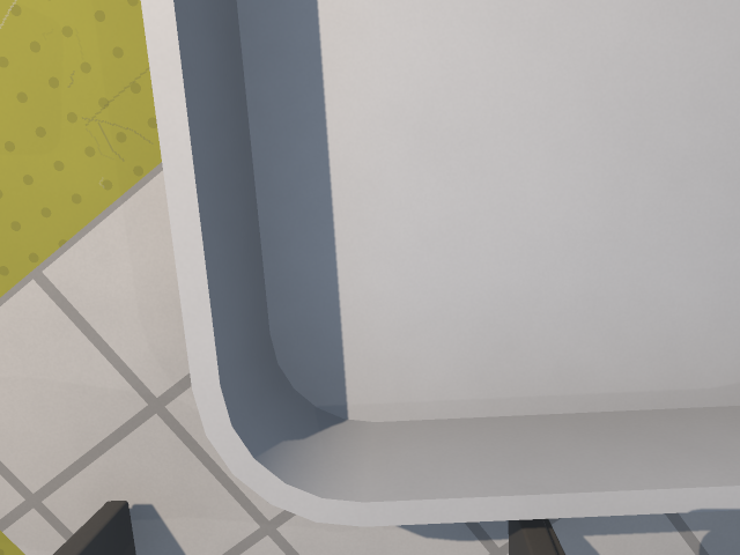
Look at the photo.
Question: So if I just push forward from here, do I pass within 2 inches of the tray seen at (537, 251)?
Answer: no

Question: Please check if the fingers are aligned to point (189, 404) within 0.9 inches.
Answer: no

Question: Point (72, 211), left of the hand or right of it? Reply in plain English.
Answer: Left for point (72, 211).

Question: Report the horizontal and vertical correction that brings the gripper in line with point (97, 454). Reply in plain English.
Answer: Needs 2.4 inches to the left and 0.7 inches up to point at point (97, 454).

